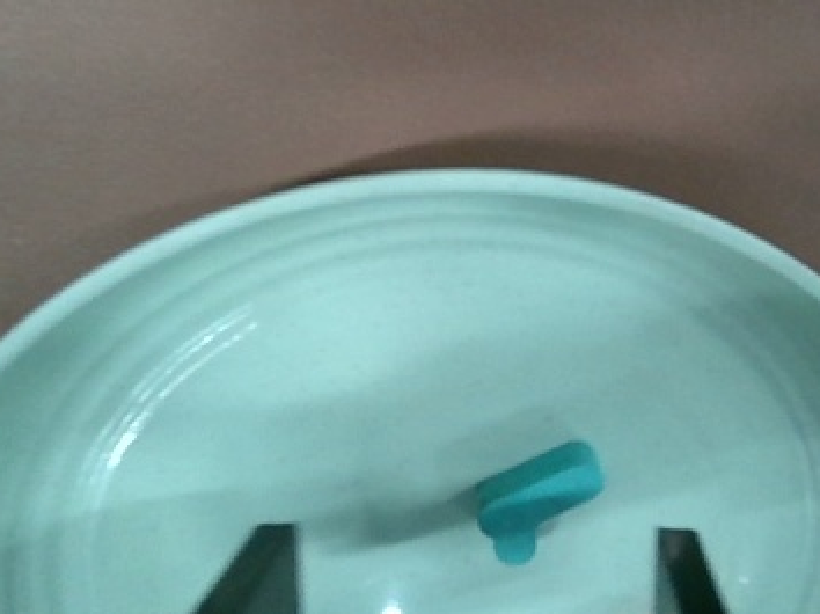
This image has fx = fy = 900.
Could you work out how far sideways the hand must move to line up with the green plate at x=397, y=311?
15 mm left.
